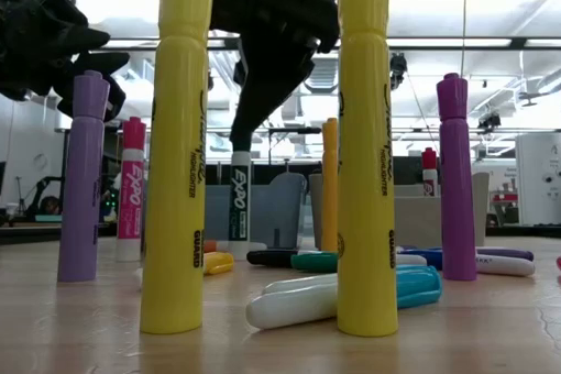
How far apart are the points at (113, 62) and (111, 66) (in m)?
0.005
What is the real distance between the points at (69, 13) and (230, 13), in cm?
21.0
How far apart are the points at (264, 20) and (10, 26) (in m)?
0.220
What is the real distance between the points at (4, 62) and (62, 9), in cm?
9.0
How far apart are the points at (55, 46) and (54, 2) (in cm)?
9.6
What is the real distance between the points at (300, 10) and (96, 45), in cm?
20.7
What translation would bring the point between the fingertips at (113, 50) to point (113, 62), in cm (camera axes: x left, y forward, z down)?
0.5, 1.0, 0.8
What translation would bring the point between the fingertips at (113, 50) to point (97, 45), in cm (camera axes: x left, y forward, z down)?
0.8, -1.3, 0.1
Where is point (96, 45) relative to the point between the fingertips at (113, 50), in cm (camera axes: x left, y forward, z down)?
0.9, -1.3, 0.1
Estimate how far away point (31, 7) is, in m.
0.325
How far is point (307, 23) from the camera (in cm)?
24.1
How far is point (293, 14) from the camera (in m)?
0.238
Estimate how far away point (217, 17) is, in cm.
32.0
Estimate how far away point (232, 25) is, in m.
0.334
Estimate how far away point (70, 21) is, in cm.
39.3
